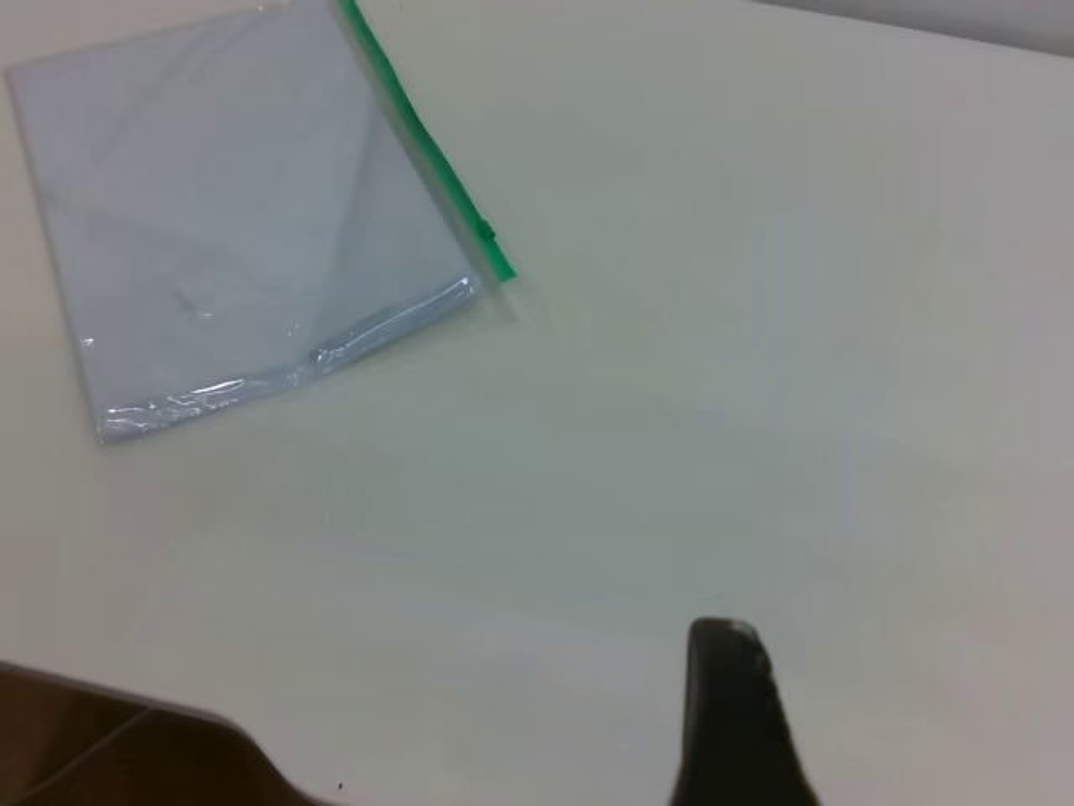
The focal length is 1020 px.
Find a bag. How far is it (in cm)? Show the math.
Location: (235, 219)
Edges: (53, 257), (409, 161)
Size in the image = sqrt((409 - 53)**2 + (257 - 161)**2) = 369 px
Real size ~ 21.6 cm
Distance from the camera = focal length * real size / size in the image = 1020 * 21.6 / 369 = 59.7 cm
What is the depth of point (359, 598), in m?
0.493
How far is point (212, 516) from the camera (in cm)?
51.3
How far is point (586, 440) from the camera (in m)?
0.540
